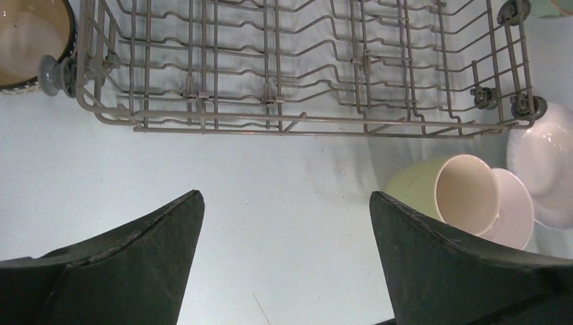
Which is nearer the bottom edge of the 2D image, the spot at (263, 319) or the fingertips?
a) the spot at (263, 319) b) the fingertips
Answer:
a)
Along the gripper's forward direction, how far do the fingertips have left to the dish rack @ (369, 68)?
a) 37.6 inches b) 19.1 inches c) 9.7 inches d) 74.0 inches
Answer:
c)
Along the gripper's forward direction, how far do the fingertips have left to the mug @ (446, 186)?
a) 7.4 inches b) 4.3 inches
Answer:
b)
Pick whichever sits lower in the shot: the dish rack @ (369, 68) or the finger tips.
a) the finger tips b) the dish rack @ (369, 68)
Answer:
a)
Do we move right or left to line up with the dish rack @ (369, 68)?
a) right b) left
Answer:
a)
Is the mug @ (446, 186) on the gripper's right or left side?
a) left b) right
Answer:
b)
